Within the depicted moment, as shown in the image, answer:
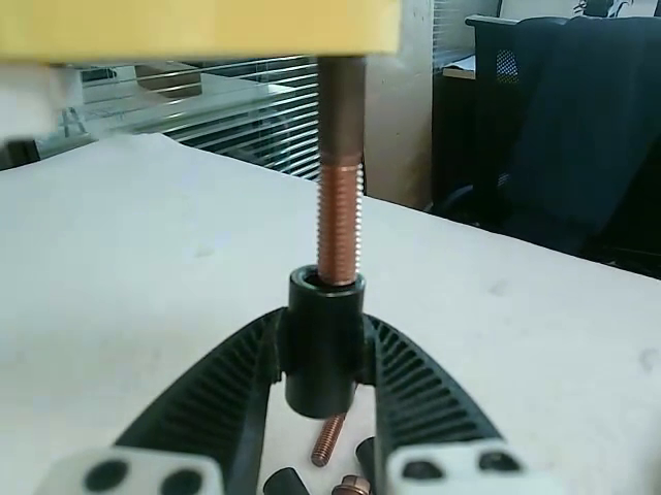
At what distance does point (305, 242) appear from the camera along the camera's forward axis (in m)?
0.432

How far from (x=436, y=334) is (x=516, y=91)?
15.40 inches

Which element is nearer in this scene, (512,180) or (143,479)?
(143,479)

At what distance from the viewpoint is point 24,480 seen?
8.87 inches

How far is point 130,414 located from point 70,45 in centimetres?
23.9

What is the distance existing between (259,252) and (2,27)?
0.348 meters

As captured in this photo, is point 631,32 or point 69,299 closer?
point 69,299

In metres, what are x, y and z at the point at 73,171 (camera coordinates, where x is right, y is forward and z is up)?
(-0.315, 0.556, 0.091)

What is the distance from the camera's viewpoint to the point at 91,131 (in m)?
0.764

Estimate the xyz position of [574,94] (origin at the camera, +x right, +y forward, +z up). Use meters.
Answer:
(0.254, 0.503, 0.165)

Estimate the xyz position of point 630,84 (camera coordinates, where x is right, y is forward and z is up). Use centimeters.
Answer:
(29.4, 47.0, 16.5)

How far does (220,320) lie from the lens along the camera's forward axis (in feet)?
1.095

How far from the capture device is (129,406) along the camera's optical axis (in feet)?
0.873

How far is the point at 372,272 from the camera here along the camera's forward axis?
39.3 cm

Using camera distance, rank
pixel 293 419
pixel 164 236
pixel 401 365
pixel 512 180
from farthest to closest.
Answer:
pixel 512 180 > pixel 164 236 > pixel 293 419 > pixel 401 365

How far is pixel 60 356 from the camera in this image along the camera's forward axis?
0.298 metres

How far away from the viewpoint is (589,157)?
0.526 metres

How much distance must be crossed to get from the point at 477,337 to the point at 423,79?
1.471 m

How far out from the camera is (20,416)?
257 mm

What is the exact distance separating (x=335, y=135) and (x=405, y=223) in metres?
0.368

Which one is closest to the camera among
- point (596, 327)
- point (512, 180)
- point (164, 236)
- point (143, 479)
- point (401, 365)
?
point (143, 479)

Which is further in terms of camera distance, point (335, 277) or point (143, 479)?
point (335, 277)

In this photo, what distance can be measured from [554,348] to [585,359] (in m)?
0.020
